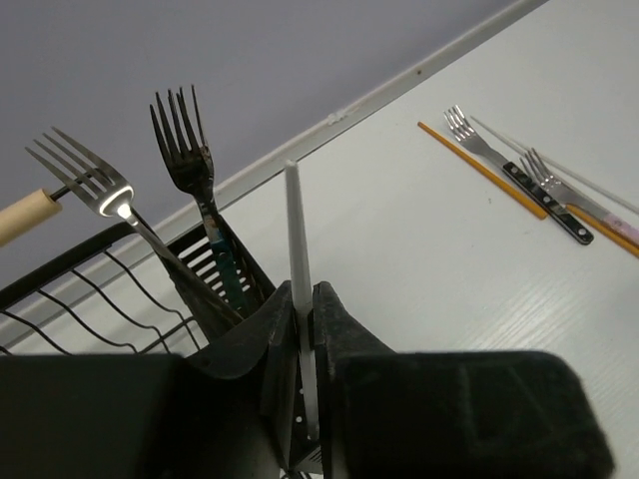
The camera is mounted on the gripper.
(1) I'm aiming for the dark fork at (190, 162): left or right from here? Return JSON.
Solution: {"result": "left"}
(2) What's the camera depth reading for the orange chopstick at (506, 187)? Use meters. Round it. Return JSON.
Solution: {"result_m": 0.42}
(3) Please estimate the fingertips' distance from the silver utensil at (464, 134). Use meters. Round it. Return JSON.
Solution: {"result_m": 0.39}
(4) Distance from the jaw tips to the white stick at (513, 144) along the approach axis? Use meters. Round it. Return JSON.
Solution: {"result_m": 0.29}
(5) Is the white stick at (513, 144) to the gripper's left or to its right? Return JSON.
Solution: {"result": "right"}
